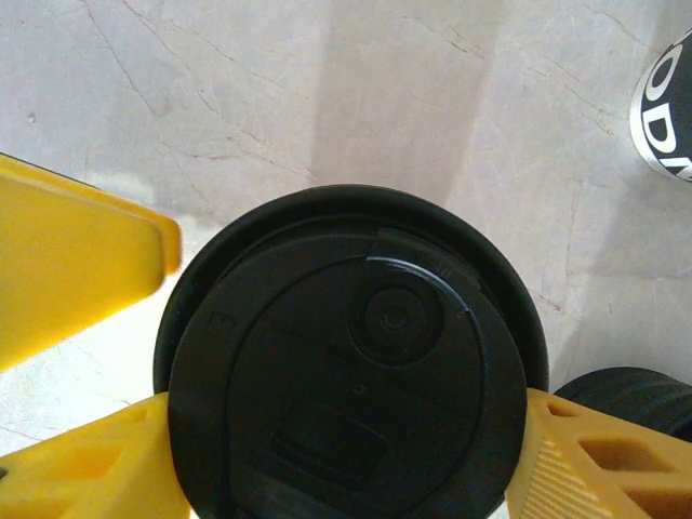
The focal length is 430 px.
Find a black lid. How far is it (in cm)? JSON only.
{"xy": [347, 375], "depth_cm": 8.1}
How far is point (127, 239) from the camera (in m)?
0.08
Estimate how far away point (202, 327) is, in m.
0.08
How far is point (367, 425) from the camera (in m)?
0.08
